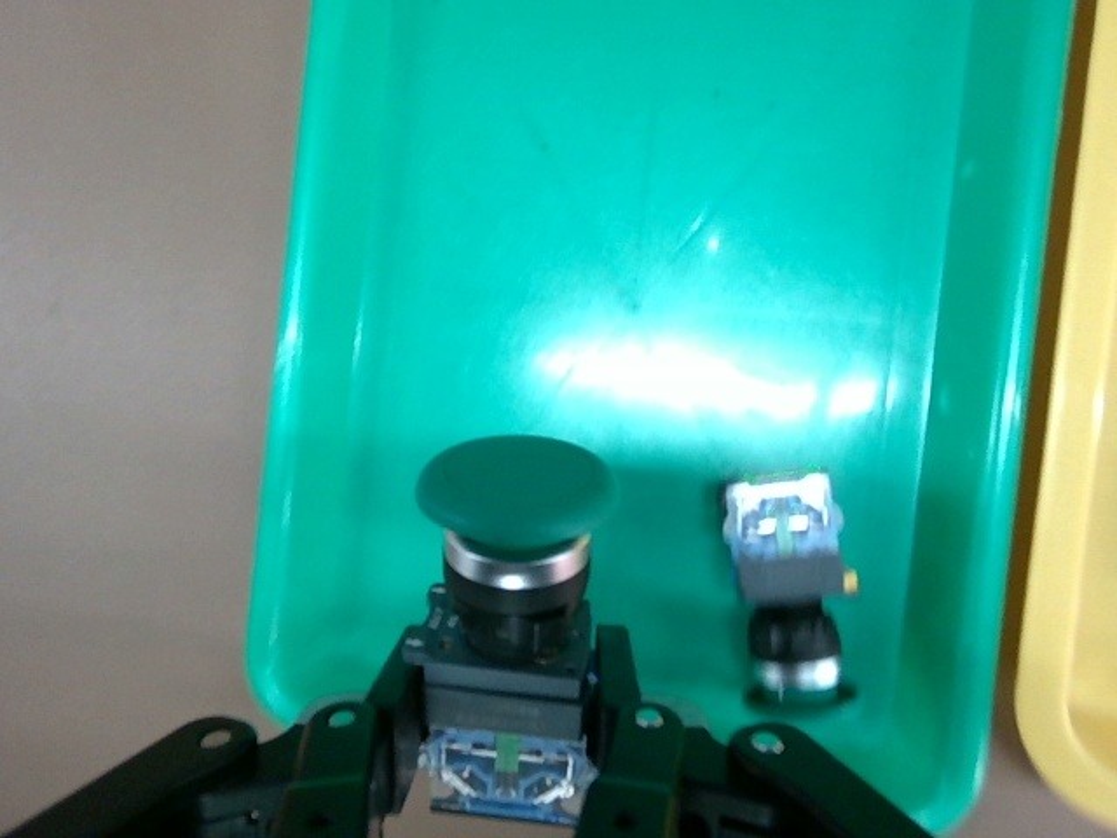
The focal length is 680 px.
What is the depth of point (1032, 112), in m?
0.21
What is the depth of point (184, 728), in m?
0.11
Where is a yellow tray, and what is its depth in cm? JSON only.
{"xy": [1069, 641], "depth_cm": 20.0}
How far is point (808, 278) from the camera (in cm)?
23.7
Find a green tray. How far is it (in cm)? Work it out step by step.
Location: (707, 243)
Endpoints: (279, 332), (1020, 417)
Apparent size = sqrt((1020 - 279)^2 + (417 - 332)^2) = 746 px
Real size ≈ 24.4 cm
Depth = focal length * real size / apparent size = 680 * 24.4 / 746 = 22.2 cm
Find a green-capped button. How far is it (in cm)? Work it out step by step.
Location: (510, 493)
Endpoints: (416, 493), (615, 493)
Apparent size = 615 - 416 = 199 px
Real size ≈ 4.0 cm
Depth = focal length * real size / apparent size = 680 * 4.0 / 199 = 13.7 cm
